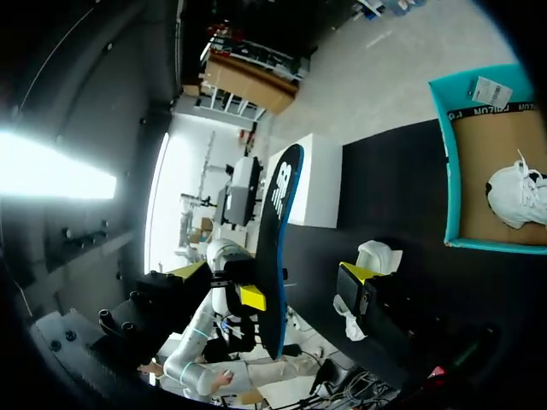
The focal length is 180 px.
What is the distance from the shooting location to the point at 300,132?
261.8cm

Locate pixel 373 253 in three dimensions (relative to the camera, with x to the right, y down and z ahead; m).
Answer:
(0.212, 0.111, 0.335)

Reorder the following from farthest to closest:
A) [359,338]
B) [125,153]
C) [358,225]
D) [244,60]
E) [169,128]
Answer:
[169,128]
[125,153]
[244,60]
[358,225]
[359,338]

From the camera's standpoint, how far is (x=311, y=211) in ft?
1.796

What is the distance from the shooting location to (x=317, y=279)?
62.4 cm

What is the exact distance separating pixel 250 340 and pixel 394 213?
254.0 cm

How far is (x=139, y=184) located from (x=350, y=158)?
16.780 feet

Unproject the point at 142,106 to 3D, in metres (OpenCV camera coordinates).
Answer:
(-3.404, -2.449, 3.235)

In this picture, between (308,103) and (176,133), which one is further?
(176,133)

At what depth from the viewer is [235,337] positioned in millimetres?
2139

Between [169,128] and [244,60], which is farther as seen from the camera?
[169,128]

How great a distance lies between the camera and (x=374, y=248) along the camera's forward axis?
34.1 cm

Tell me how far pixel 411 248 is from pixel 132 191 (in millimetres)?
5431

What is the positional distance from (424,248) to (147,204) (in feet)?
17.251

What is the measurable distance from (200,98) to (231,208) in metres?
4.031

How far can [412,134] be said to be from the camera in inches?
14.09

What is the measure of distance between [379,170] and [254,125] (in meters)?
5.038

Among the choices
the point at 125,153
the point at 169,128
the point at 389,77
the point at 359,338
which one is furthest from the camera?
the point at 169,128

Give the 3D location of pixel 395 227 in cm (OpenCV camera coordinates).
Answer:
(31.0, 6.7, 38.8)

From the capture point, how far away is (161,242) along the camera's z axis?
4.183 m

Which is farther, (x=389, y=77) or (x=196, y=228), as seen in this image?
(x=196, y=228)

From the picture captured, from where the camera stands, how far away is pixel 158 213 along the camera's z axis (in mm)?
4155

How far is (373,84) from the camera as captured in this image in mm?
1325
